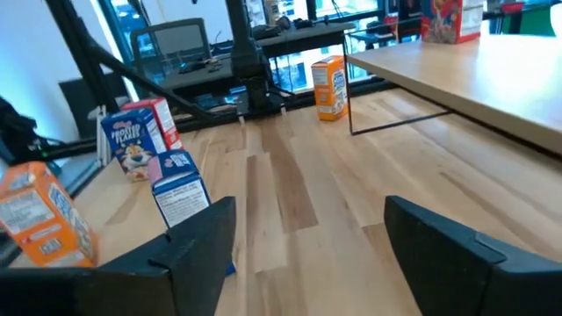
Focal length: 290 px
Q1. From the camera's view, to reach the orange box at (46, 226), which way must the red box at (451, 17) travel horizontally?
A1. left

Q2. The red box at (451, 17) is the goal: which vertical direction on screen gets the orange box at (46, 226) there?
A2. up

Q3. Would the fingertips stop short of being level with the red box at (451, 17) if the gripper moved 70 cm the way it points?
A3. no

